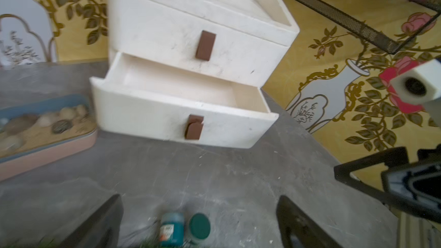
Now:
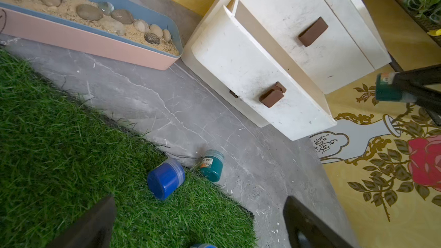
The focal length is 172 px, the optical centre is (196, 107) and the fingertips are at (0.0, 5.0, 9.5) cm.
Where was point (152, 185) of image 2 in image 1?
out of view
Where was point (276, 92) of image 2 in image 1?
[193, 125]
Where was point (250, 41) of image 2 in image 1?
[136, 97]
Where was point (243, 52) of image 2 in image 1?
[138, 107]
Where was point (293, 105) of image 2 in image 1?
[222, 124]
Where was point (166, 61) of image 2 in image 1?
[84, 141]
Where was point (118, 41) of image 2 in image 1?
[10, 160]
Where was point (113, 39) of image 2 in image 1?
[3, 162]
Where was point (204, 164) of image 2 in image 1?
[164, 236]
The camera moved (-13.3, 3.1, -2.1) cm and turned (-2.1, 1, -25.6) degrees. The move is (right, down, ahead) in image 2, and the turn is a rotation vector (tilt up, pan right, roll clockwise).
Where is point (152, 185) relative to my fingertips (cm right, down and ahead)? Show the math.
In image 1: out of view, so can't triangulate
Estimated depth ≈ 19.7 cm
Right of the camera ≈ -5.0 cm
Down from the camera ≈ 8.4 cm
From the fingertips = (right, down, depth) − fingertips = (-5.0, 8.4, 19.7) − (0.0, 5.0, 9.5) = (-5.0, 3.4, 10.2) cm
Between the fingers? no
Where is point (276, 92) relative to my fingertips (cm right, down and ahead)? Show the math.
In image 1: (193, 125)
Lens distortion: small
Corrected for the turn = (193, 125) rotated by (2.1, -1, 25.6) degrees = (184, 115)
Parallax in x = 184 − 276 = -92 px
Pixels from centre = 184 − 196 = -12 px
Depth = (focal length × move right − pixels from centre × move ahead) ÷ parallax = (172 × (-13.3) − (-12) × (-2.1)) ÷ (-92) = (-2287.6 − 25.2) ÷ (-92) = -2312.8 ÷ (-92) = 25.1 cm
Right of the camera ≈ 11.6 cm
Down from the camera ≈ -2.1 cm
From the fingertips = (right, down, depth) − fingertips = (11.6, -2.1, 25.1) − (0.0, 5.0, 9.5) = (11.6, -7.1, 15.6) cm
Between the fingers? no
